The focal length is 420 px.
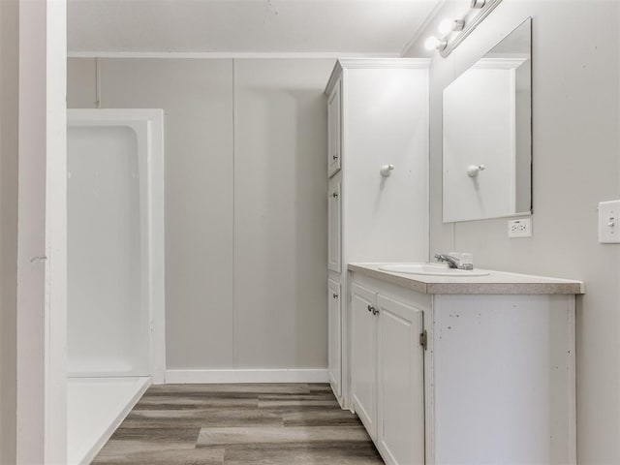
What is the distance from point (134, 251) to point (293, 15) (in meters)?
1.88

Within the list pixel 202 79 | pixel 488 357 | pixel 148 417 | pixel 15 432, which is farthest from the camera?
pixel 202 79

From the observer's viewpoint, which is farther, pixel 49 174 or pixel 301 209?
pixel 301 209

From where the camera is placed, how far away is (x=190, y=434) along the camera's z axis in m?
2.13

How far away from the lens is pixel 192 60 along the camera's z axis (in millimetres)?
2879

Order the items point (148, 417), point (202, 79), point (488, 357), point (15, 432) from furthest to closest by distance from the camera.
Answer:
1. point (202, 79)
2. point (148, 417)
3. point (488, 357)
4. point (15, 432)

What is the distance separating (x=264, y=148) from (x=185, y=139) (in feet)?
1.77

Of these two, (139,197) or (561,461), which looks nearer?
(561,461)

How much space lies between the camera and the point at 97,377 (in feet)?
9.71

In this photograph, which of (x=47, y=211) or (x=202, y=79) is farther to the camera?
(x=202, y=79)

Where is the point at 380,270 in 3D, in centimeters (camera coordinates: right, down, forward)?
(30, 16, 180)

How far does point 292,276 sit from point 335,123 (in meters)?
1.05

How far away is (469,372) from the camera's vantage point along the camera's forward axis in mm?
1276

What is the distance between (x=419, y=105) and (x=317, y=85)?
0.80 m

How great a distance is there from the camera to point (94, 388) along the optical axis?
2.76 metres

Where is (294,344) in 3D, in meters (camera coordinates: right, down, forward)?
(-0.11, 0.77, 2.90)

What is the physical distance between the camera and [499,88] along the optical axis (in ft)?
5.65

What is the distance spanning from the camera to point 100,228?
9.90 feet

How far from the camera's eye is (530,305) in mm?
1274

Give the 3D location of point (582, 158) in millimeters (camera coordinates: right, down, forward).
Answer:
(818, -222, 1272)

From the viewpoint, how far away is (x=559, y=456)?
1279 millimetres

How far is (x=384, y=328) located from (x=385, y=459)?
542 millimetres

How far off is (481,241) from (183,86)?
2.16 metres
